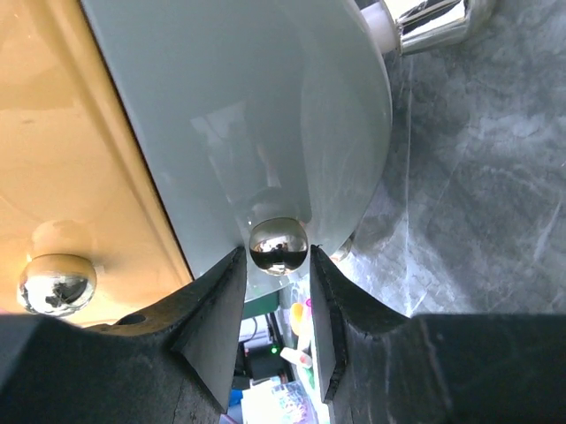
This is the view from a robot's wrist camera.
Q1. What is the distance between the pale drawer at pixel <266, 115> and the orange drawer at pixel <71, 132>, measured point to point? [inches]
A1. Approximately 2.0 in.

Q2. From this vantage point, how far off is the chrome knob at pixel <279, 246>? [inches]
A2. Approximately 5.1 in.

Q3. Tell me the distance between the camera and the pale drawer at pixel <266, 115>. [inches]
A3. Close to 3.9 in.

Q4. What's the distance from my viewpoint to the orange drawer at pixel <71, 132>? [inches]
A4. The depth is 3.3 in.

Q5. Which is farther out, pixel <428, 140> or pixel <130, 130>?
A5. I'd go with pixel <428, 140>.

